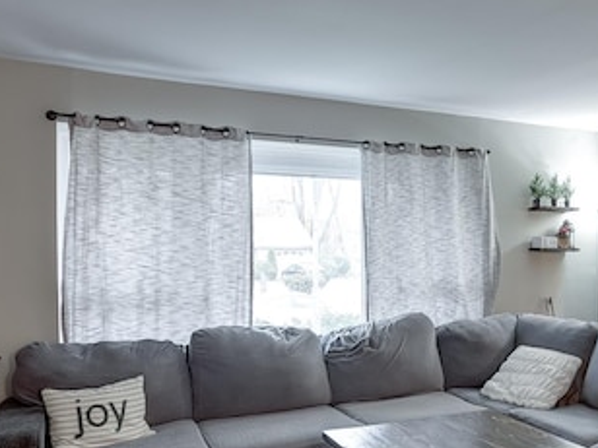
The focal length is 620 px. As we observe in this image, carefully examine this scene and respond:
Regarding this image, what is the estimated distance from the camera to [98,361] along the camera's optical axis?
10.7 ft

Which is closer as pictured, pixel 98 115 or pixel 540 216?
pixel 98 115

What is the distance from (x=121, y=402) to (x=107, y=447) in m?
0.23

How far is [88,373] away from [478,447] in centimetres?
195

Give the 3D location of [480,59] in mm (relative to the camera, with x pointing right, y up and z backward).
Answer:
(946, 855, -3161)

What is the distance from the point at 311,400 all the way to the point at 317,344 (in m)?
0.34

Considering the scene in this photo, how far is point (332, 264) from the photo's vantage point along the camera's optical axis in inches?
163

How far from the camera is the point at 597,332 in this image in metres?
3.36

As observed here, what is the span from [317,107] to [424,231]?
3.61 ft

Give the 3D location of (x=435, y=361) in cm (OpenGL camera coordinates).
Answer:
(86, -86, -372)

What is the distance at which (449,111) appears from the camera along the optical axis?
4.37 metres

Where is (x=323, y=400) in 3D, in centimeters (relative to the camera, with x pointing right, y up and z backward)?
(14, -100, -345)

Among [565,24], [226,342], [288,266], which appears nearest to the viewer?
[565,24]

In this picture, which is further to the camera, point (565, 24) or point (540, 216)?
point (540, 216)

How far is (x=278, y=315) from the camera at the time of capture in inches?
158

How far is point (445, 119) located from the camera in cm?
443

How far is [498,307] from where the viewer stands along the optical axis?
448 centimetres

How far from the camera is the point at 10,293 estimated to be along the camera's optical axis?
3516 millimetres

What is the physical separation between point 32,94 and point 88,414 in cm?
171

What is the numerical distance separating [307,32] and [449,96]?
54.2 inches

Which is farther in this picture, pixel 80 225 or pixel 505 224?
pixel 505 224

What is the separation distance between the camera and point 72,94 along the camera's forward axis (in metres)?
3.67

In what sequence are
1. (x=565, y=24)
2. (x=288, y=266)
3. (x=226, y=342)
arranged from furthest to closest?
(x=288, y=266) > (x=226, y=342) > (x=565, y=24)
